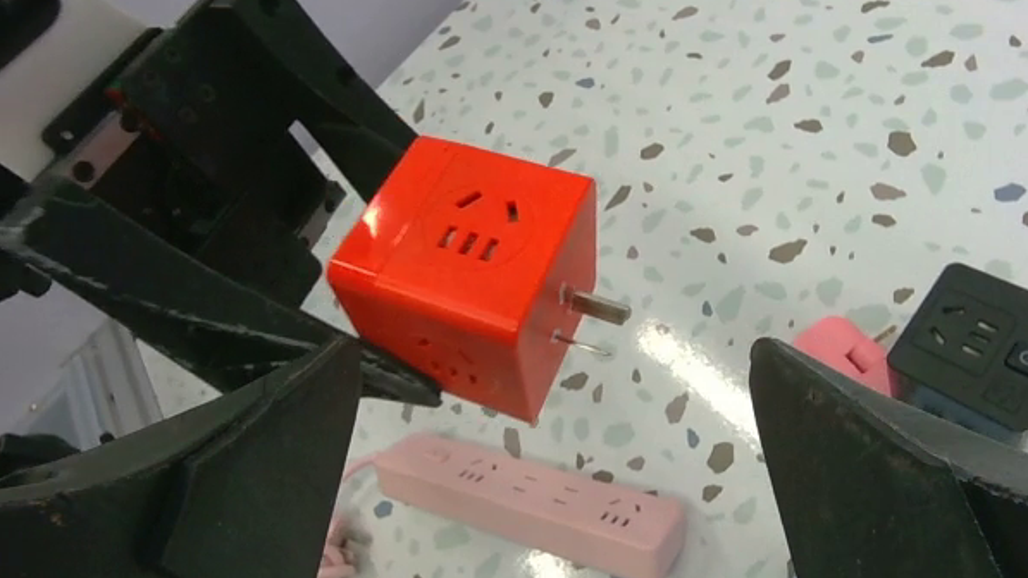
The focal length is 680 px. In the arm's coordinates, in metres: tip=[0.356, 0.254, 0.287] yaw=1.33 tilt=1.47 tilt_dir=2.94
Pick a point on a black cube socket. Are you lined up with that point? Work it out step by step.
Black cube socket: pixel (984, 353)
Going straight down, the gripper lands at: (775, 566)
Gap right in the picture ~ 0.113 m
Gap up in the picture ~ 0.060 m
Picture right, in the arm's axes = (cos(yaw), sin(yaw)) = (cos(1.33), sin(1.33)) = (0.238, 0.971)
Picture up, in the arm's axes = (-sin(yaw), cos(yaw)) = (-0.971, 0.238)
Move = gap right * picture right + gap up * picture up = 0.113 * (0.238, 0.971) + 0.060 * (-0.971, 0.238) = (-0.031, 0.124) m
Goal = tip + move = (0.356, 0.254) + (-0.031, 0.124) = (0.325, 0.378) m
Distance to move = sqrt((-0.031)**2 + 0.124**2) = 0.128 m
Lined up (within 0.02 m)? 0.128 >= 0.02, so no
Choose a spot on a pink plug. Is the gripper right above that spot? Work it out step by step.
Pink plug: pixel (834, 341)
Going straight down, the gripper lands at: (775, 566)
Gap right in the picture ~ 0.056 m
Gap up in the picture ~ 0.112 m
Picture right, in the arm's axes = (cos(yaw), sin(yaw)) = (cos(1.33), sin(1.33)) = (0.238, 0.971)
Picture up, in the arm's axes = (-sin(yaw), cos(yaw)) = (-0.971, 0.238)
Move = gap right * picture right + gap up * picture up = 0.056 * (0.238, 0.971) + 0.112 * (-0.971, 0.238) = (-0.095, 0.081) m
Goal = tip + move = (0.356, 0.254) + (-0.095, 0.081) = (0.261, 0.335) m
Distance to move = sqrt((-0.095)**2 + 0.081**2) = 0.125 m
Lined up (within 0.02 m)? 0.125 >= 0.02, so no
